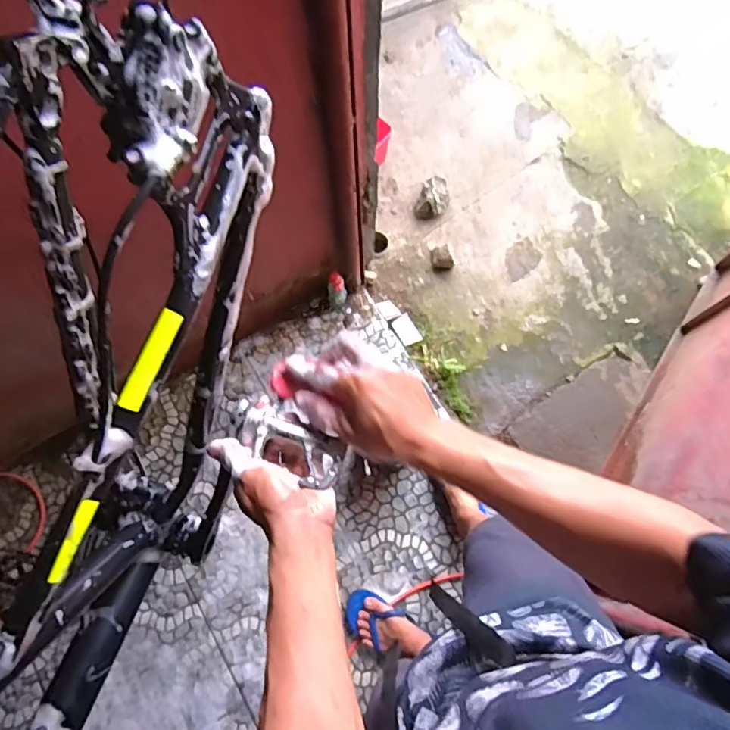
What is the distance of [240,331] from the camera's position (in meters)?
1.438

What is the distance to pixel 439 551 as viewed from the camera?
51.75 inches

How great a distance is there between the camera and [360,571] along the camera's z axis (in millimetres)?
1308

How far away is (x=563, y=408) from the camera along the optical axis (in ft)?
4.747

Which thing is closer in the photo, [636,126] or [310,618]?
[310,618]

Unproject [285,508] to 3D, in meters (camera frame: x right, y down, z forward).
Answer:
(-0.068, 0.123, 0.447)

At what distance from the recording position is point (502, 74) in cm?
179.3

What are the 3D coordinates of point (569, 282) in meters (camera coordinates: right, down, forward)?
(0.620, -0.251, 1.574)

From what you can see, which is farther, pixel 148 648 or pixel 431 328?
pixel 431 328

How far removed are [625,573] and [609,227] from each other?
1.485 meters

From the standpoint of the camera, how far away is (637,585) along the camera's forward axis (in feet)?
1.258

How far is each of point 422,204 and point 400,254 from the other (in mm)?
168

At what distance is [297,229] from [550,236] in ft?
2.706

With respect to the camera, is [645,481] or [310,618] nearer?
[310,618]

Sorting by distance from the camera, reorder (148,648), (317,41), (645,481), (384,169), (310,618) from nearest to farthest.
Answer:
1. (310,618)
2. (317,41)
3. (645,481)
4. (148,648)
5. (384,169)

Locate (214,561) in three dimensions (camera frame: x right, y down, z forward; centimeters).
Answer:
(-38.1, 49.8, 131.9)

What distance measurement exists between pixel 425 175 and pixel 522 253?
1.335ft

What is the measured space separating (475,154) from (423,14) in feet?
1.964

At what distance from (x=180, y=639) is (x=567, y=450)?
1.100m

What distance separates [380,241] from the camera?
161.3 cm

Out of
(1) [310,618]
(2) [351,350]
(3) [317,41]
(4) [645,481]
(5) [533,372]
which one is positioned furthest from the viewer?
(5) [533,372]

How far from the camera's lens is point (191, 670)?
124.7cm

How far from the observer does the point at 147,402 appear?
12.07 inches
